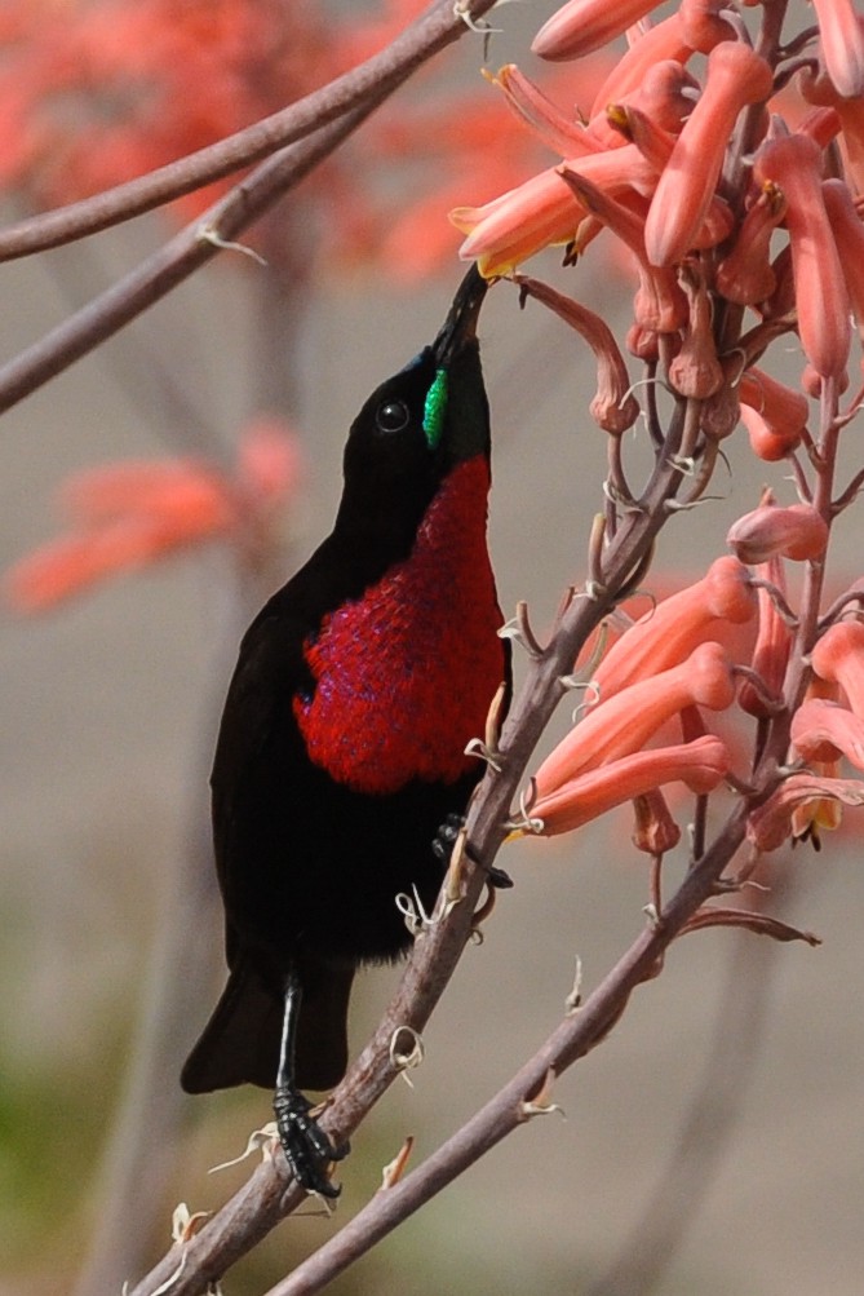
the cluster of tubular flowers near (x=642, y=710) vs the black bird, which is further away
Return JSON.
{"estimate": "black bird"}
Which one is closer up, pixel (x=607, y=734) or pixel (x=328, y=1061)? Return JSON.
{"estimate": "pixel (x=607, y=734)"}
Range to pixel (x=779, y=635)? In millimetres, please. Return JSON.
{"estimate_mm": 369}
